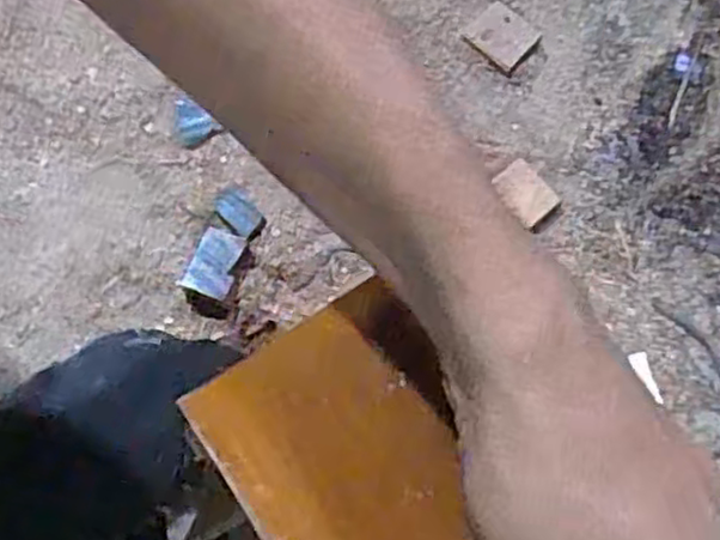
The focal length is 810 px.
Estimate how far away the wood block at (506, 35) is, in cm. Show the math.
Edge pixels: (477, 15), (526, 59)
True span ≈ 4.2 cm
Apparent span = sqrt((526 - 477)^2 + (59 - 15)^2) = 66 px
Depth = focal length * true span / apparent span = 810 * 4.2 / 66 = 51.5 cm
